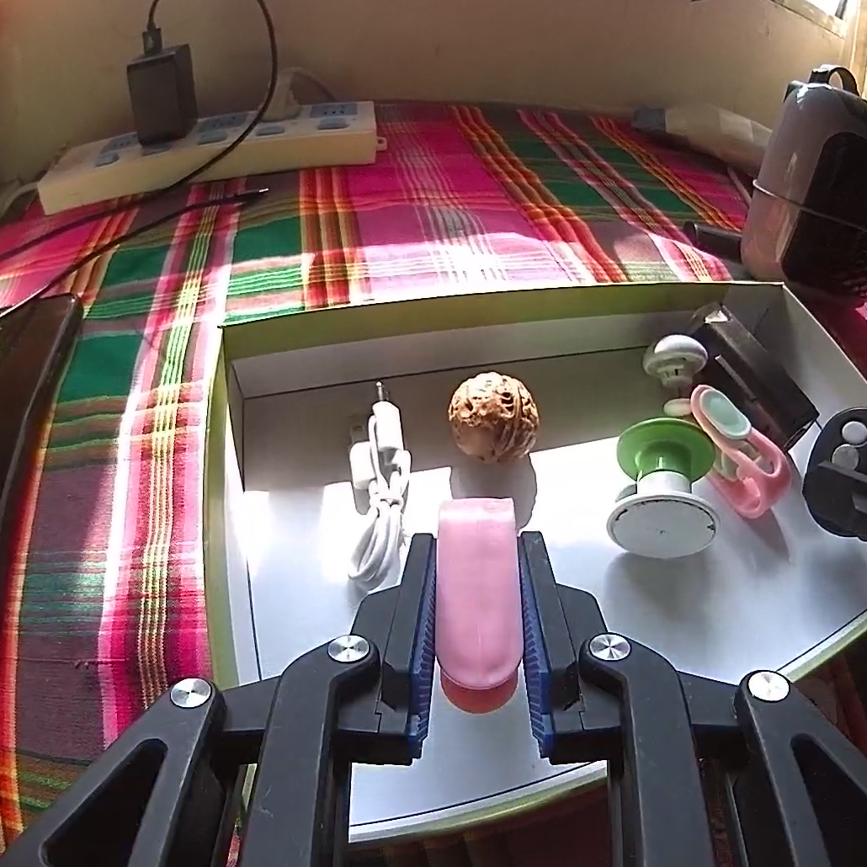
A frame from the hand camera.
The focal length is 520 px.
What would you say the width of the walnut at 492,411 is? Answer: 2.8 cm
